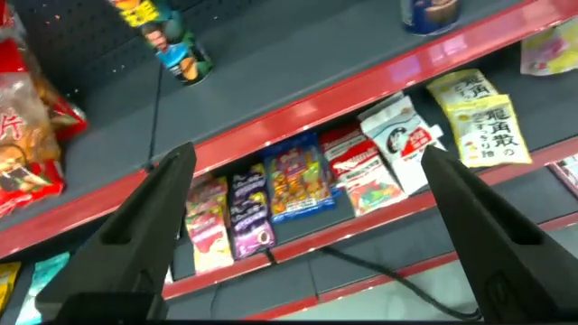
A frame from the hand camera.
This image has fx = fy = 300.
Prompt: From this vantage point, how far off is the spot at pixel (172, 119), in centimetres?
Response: 46.0 centimetres from the camera.

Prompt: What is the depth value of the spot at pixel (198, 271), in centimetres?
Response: Somewhere near 78.6 centimetres.

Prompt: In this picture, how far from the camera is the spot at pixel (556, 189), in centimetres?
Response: The spot at pixel (556, 189) sits about 94.2 centimetres away.

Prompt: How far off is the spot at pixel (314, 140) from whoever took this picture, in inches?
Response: I'd say 32.7 inches.

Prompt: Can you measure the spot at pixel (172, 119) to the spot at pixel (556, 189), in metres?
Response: About 1.130 metres apart.

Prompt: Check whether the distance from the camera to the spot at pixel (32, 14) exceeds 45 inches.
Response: no

